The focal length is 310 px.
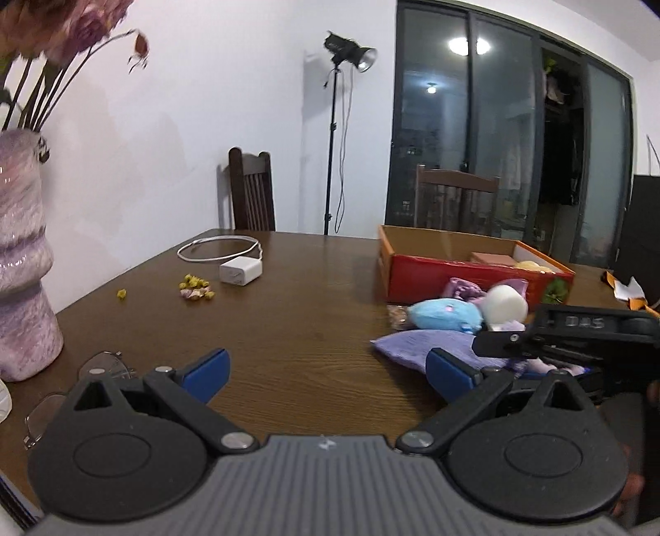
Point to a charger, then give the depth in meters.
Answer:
(240, 270), 0.449 meters

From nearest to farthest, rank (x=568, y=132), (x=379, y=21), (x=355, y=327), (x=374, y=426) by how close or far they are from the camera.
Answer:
1. (x=374, y=426)
2. (x=355, y=327)
3. (x=379, y=21)
4. (x=568, y=132)

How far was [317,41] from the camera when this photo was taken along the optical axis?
163.6 centimetres

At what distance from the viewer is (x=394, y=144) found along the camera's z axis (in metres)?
1.937

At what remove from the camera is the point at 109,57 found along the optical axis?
30.9cm

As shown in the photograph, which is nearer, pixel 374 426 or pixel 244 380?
pixel 374 426

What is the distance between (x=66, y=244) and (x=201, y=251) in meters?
0.315

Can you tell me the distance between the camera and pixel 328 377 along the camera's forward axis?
0.894ft

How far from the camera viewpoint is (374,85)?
5.700 feet

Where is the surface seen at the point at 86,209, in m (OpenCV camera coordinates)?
(-0.380, -0.106, 0.366)

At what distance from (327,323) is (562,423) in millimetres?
324

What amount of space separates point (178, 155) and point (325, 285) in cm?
46.6

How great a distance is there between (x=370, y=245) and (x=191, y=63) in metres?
0.640

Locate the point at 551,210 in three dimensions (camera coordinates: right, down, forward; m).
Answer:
(2.622, -0.774, 2.879)

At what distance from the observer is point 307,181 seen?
199.1cm

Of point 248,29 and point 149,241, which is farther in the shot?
point 248,29

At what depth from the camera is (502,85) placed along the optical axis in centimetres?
168.9

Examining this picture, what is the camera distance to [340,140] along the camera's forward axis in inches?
73.75

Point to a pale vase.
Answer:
(23, 256)
